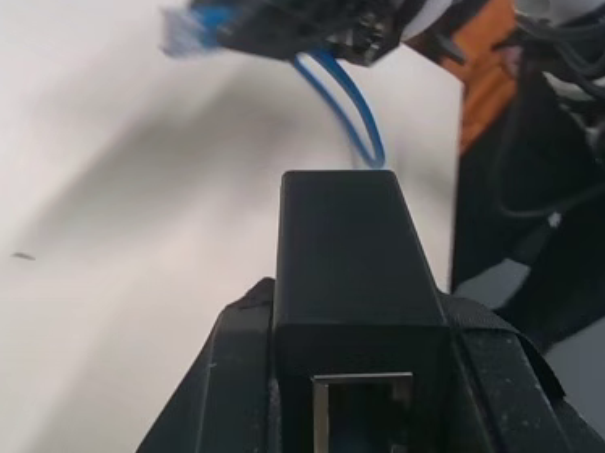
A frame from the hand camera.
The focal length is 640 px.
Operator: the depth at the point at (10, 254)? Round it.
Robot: 21 centimetres, roughly.
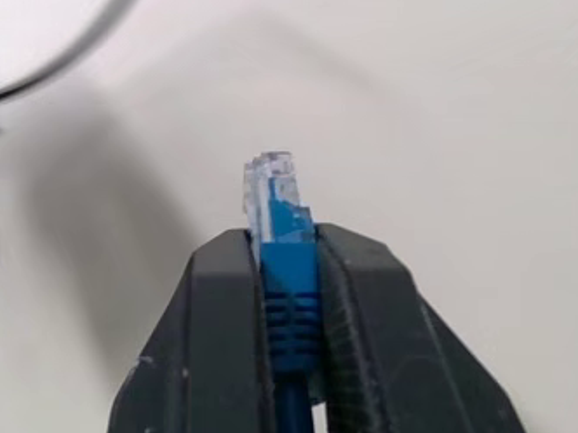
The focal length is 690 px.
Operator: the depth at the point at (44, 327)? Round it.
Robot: 24 centimetres, roughly.
